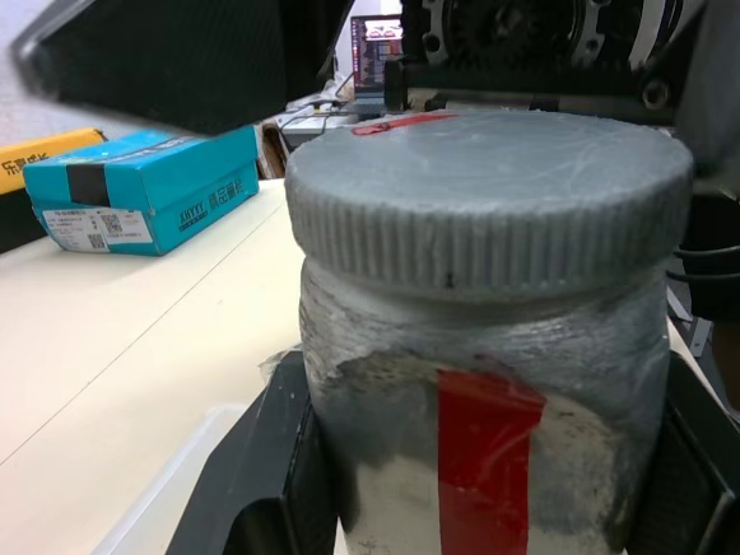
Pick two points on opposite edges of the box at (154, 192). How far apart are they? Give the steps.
True size ≈ 29.0 cm
Edge pixels: (32, 198), (257, 187)
Apparent size = √((257 - 32)² + (198 - 187)²) = 225 px
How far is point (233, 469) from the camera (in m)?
0.06
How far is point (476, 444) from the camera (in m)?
0.06
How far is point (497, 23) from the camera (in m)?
0.10
